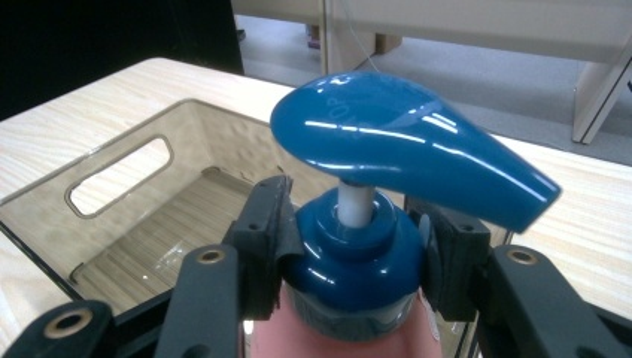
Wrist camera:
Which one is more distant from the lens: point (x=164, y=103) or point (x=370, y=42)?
point (x=370, y=42)
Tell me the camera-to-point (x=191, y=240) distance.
261 millimeters
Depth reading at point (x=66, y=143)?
380 millimeters
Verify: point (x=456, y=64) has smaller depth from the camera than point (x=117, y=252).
no
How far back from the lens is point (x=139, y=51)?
1143 millimeters
